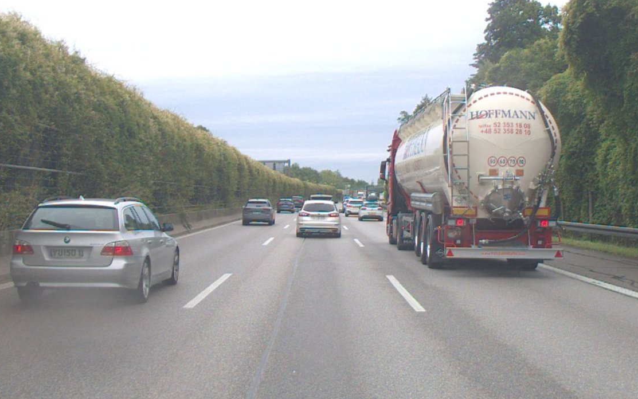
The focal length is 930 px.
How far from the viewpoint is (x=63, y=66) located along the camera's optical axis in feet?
77.2

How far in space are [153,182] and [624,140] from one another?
56.0 ft

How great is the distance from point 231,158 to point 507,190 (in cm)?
4711

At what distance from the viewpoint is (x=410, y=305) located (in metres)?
13.5

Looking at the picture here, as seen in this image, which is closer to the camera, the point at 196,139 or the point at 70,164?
the point at 70,164

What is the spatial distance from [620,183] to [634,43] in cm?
734

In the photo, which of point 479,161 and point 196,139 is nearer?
point 479,161

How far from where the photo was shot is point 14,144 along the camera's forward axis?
19617mm

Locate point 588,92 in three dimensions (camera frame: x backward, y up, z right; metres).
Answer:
(-32.46, 3.62, 9.53)

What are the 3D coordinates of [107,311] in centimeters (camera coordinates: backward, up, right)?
(-1161, -132, -264)

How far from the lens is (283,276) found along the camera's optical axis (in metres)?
18.5

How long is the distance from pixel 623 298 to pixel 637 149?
713 inches

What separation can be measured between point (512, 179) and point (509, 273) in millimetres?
2634

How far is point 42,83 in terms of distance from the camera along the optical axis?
21031mm

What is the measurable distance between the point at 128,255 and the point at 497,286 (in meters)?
7.51

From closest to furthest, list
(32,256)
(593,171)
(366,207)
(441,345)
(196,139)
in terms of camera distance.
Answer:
1. (441,345)
2. (32,256)
3. (593,171)
4. (196,139)
5. (366,207)

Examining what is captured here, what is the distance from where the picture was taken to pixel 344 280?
1769 cm

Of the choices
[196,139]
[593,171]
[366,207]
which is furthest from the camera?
[366,207]

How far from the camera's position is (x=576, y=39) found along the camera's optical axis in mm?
31233

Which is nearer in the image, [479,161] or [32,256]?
[32,256]

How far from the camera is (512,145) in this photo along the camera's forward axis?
1758 centimetres

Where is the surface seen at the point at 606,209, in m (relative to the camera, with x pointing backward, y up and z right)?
(-37.22, -0.39, 11.62)

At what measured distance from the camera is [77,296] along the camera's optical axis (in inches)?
443
